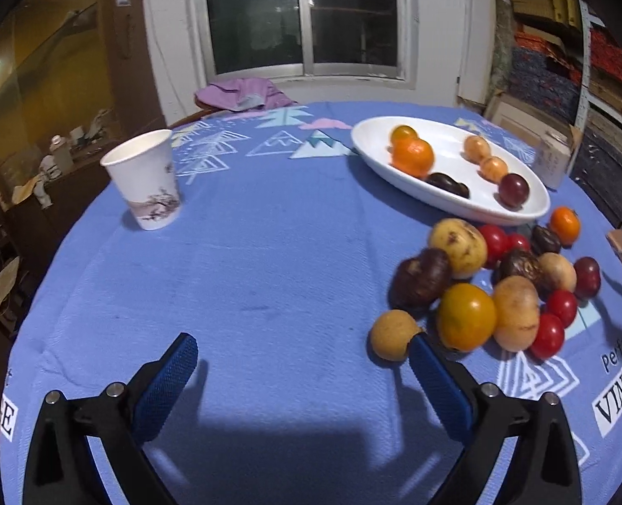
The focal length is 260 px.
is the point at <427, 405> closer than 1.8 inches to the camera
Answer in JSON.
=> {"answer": false}
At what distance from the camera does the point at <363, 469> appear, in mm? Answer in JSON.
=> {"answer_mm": 85}
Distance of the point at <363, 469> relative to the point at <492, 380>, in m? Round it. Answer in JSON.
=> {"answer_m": 0.09}
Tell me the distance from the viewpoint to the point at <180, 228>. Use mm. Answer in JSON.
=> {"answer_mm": 215}
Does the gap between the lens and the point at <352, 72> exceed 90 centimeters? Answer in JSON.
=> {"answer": true}
